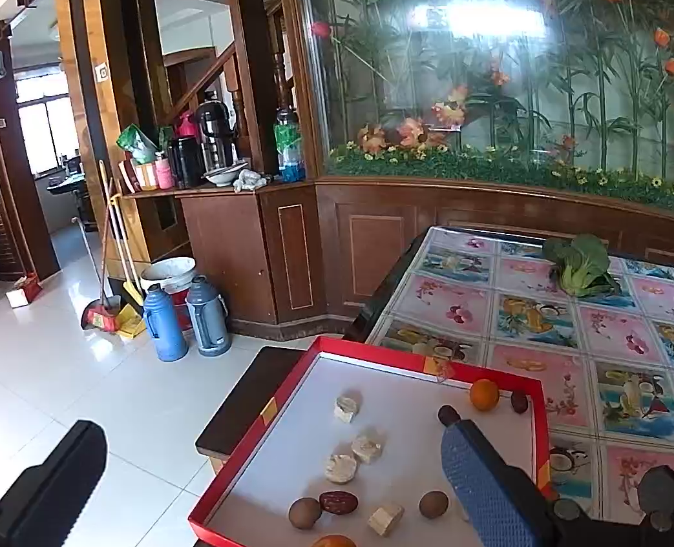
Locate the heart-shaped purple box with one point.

Not visible.

